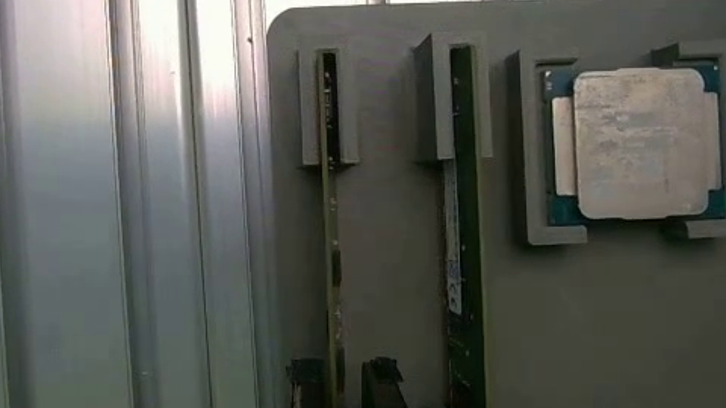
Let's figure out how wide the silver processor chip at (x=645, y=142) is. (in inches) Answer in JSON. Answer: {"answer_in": 1.6}
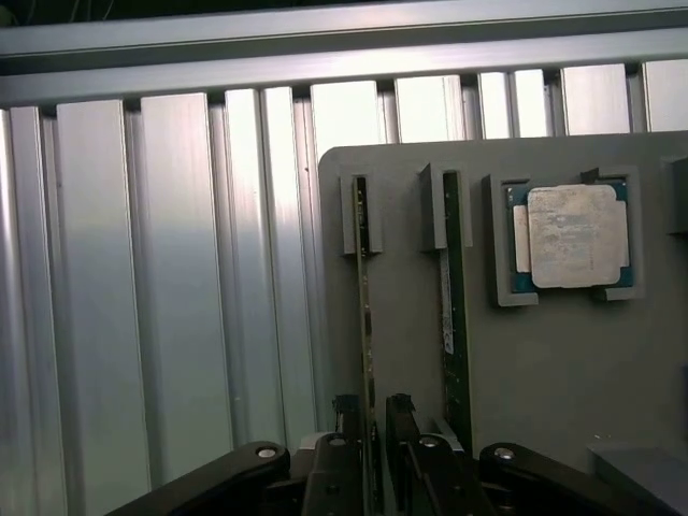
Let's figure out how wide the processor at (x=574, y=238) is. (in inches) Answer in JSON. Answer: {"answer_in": 2.0}
